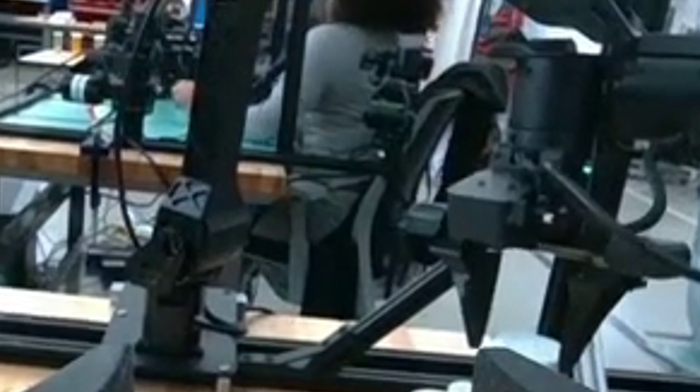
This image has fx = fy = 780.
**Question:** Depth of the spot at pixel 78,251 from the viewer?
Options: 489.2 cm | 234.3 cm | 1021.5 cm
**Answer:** 234.3 cm

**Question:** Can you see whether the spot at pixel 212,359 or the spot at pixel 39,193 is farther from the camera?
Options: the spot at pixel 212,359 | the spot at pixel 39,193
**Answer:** the spot at pixel 39,193

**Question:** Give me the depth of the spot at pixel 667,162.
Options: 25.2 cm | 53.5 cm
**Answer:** 53.5 cm

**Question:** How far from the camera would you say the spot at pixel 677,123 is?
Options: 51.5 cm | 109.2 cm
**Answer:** 51.5 cm

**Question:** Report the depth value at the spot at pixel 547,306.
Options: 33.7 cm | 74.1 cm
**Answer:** 74.1 cm

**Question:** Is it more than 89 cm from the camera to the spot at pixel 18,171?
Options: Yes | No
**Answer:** Yes

